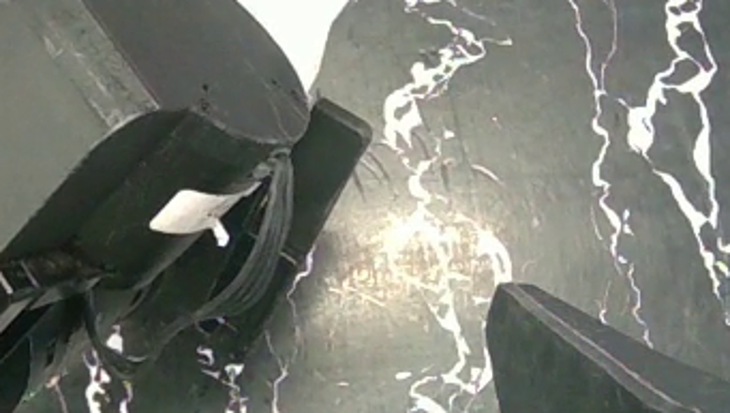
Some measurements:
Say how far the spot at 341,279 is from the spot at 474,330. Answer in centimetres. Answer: About 6.1 cm.
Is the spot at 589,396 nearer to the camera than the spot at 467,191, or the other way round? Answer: The spot at 589,396.
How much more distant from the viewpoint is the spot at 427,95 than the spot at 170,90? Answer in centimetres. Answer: About 26.6 cm.
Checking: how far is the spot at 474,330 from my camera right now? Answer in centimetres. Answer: About 40.9 cm.
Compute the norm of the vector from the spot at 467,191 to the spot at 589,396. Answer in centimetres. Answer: About 31.2 cm.
